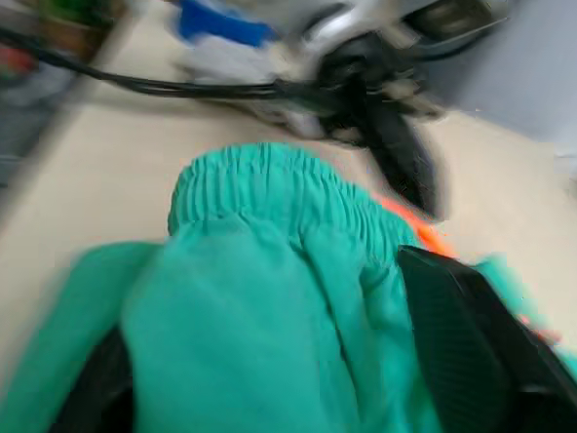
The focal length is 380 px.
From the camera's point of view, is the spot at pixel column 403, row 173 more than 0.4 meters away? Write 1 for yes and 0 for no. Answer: 0
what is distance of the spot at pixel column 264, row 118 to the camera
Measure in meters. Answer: 0.337
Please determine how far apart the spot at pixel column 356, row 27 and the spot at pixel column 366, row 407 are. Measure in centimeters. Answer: 18.8
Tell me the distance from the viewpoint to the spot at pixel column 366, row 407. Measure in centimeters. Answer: 9.0
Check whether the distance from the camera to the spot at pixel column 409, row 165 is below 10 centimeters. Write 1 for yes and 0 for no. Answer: 0
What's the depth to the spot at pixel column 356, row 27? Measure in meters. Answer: 0.206
